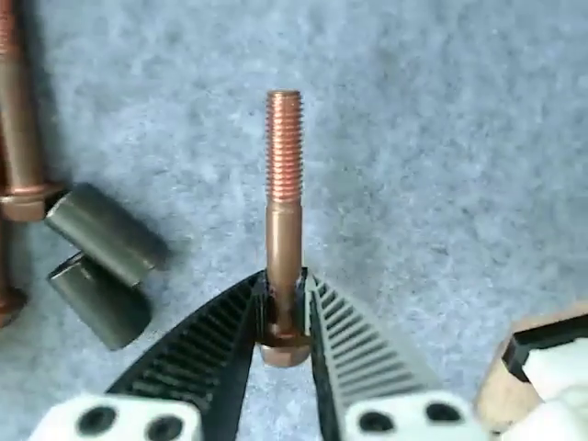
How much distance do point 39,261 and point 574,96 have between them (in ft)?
0.588

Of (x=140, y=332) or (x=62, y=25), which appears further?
(x=140, y=332)

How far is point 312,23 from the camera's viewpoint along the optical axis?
11.3 cm

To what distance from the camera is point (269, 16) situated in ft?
0.372

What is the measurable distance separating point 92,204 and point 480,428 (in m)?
0.115

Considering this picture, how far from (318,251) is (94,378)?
107mm

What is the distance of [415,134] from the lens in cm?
12.3

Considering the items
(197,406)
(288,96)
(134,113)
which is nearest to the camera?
(197,406)

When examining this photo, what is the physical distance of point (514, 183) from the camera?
0.127 metres

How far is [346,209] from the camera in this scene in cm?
13.3

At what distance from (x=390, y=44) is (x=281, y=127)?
4.0 cm

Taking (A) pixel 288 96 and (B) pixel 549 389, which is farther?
(B) pixel 549 389

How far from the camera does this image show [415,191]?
130 millimetres

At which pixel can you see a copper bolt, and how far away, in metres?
(282,211), 0.109 metres

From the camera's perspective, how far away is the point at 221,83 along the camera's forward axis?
0.396 ft

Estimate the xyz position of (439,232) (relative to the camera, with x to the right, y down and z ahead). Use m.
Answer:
(0.047, 0.004, 0.134)

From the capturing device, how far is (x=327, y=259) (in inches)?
5.54

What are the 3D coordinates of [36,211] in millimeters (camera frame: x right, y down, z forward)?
(-77, -2, 125)
